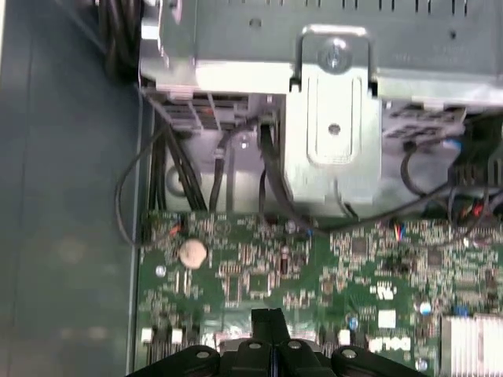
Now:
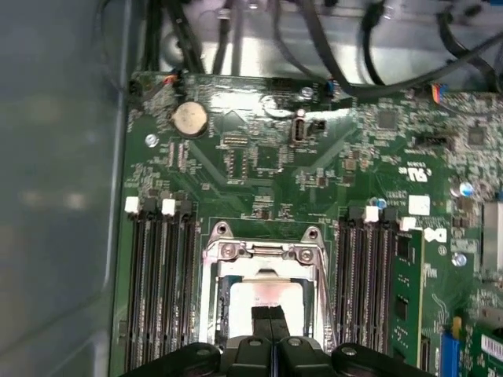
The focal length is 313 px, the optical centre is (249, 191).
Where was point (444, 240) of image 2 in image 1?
[408, 348]
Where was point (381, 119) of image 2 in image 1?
[354, 246]
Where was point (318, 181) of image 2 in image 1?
[301, 302]
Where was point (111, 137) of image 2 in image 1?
[127, 276]
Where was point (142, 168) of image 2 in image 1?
[153, 294]
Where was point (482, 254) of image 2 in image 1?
[441, 359]
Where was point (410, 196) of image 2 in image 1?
[379, 311]
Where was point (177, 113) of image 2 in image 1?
[181, 249]
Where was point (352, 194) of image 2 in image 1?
[330, 312]
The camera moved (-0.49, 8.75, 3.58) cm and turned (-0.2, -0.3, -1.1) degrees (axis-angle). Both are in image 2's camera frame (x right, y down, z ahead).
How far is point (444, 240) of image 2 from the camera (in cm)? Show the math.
Same point in image 1: (408, 348)
Lens distortion: small
Without the rotation = (408, 348) rotated by (0.2, 0.3, 1.1) degrees = (407, 350)
Shift in y = 350 - 240 = 110 px
Pixels from centre = 350 - 191 = 159 px
Depth = (focal length × move down - pixels from centre × move ahead) / shift = (313 × 8.75 - 159 × 3.58) / 110 = (2738.75 - 569.22) / 110 = 2169.53 / 110 = 19.7 cm
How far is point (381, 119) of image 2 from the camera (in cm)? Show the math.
Same point in image 1: (354, 246)
Lens distortion: small
Without the rotation = (354, 246) rotated by (0.2, 0.3, 1.1) degrees = (355, 247)
Shift in y = 247 - 119 = 128 px
Pixels from centre = 247 - 191 = 56 px
Depth = (focal length × move down - pixels from centre × move ahead) / shift = (313 × 8.75 - 56 × 3.58) / 128 = (2738.75 - 200.48) / 128 = 2538.27 / 128 = 19.8 cm
